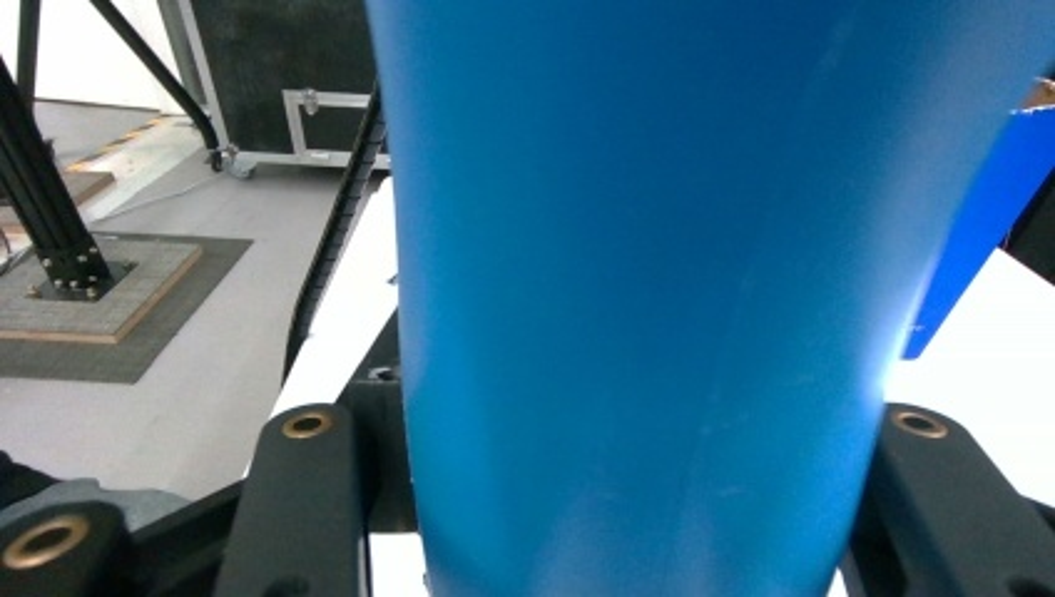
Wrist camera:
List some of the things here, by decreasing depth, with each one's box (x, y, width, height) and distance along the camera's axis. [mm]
- black metal stand: [92, 0, 129, 172]; 1948 mm
- black metal stand: [0, 60, 112, 238]; 1404 mm
- gray floor mat: [0, 234, 251, 149]; 1295 mm

